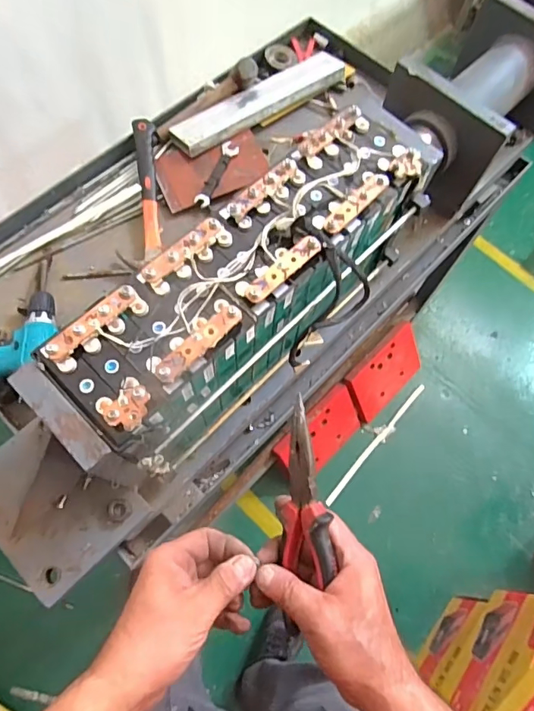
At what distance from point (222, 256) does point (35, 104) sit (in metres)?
0.993

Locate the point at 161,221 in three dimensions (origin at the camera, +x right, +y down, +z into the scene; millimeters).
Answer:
(-198, -252, 894)

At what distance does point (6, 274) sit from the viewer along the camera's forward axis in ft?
2.791

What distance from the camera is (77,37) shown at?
1.150 meters

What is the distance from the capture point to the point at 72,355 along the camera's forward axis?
0.475 m

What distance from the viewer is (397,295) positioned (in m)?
0.847

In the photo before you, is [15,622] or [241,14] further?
[241,14]

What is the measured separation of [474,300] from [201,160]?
1.097 meters

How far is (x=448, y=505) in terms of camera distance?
1.429m

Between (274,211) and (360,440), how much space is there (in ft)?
3.365

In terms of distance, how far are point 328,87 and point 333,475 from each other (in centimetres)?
100.4

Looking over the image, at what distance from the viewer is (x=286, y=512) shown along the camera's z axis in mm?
391

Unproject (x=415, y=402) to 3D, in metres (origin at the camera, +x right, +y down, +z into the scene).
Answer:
(0.472, 0.151, 1.508)

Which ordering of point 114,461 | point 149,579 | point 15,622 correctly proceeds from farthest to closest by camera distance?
1. point 15,622
2. point 114,461
3. point 149,579

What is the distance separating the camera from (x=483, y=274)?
1.627m

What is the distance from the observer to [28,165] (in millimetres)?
1278

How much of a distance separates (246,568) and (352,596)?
8.5 centimetres

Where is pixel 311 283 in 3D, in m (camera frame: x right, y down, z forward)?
(0.054, -0.089, 0.581)

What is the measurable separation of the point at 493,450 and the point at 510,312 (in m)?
0.486

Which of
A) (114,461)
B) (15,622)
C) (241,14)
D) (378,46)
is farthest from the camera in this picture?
(378,46)

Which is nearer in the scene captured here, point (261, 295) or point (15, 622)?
point (261, 295)

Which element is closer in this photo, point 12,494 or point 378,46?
point 12,494

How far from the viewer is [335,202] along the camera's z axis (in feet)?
1.816
